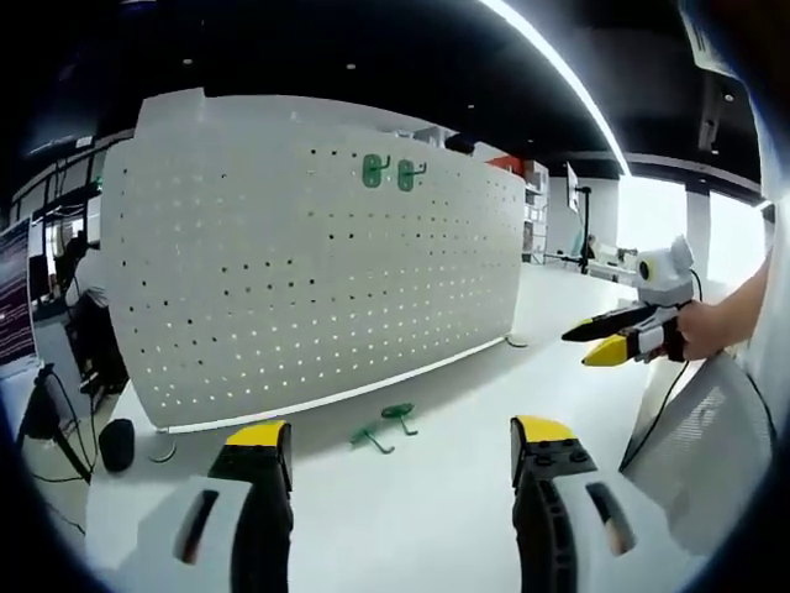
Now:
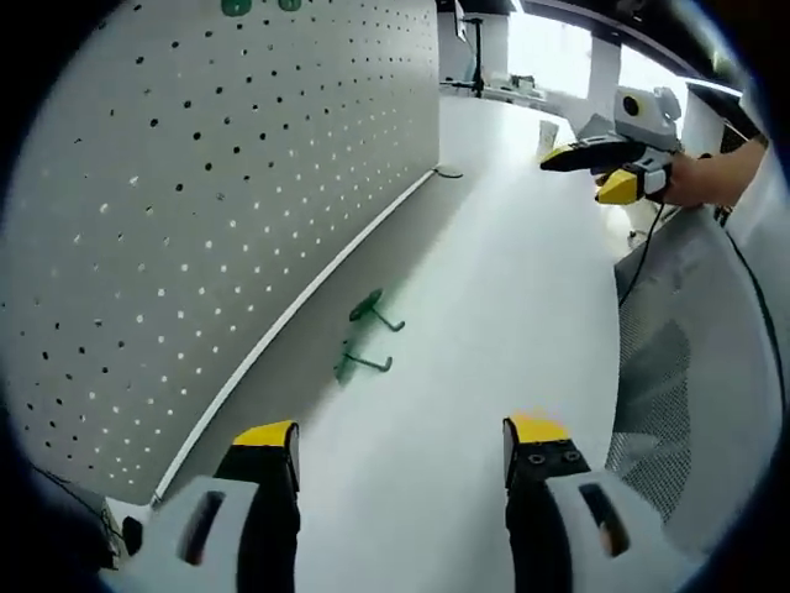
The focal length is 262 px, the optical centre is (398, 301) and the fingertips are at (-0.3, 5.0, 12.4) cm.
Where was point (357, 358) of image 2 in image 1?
[371, 438]
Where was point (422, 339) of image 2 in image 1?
[428, 445]
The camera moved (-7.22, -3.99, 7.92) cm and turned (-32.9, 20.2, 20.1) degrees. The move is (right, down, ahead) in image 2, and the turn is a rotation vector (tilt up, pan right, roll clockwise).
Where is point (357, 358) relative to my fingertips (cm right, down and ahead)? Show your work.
Match in image 1: (371, 438)
Lens distortion: too large to triangulate
Depth ~ 22.6 cm
Right of the camera ~ -3.7 cm
Down from the camera ~ 5.0 cm
From the fingertips = (right, down, depth) - fingertips = (-3.7, 5.0, 22.6) - (-0.3, 5.0, 12.4) = (-3.4, 0.0, 10.2) cm
Between the fingers? no
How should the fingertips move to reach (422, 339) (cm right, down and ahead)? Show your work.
Match in image 1: (428, 445)
Lens distortion: too large to triangulate
Depth ~ 24.4 cm
Right of the camera = (x - centre x) * depth / focal length = (422 - 398) * 24.4 / 262 = 2.2 cm
Down from the camera = (y - centre y) * depth / focal length = (339 - 301) * 24.4 / 262 = 3.5 cm
From the fingertips = (right, down, depth) - fingertips = (2.2, 3.5, 24.4) - (-0.3, 5.0, 12.4) = (2.5, -1.5, 12.0) cm
Between the fingers? no
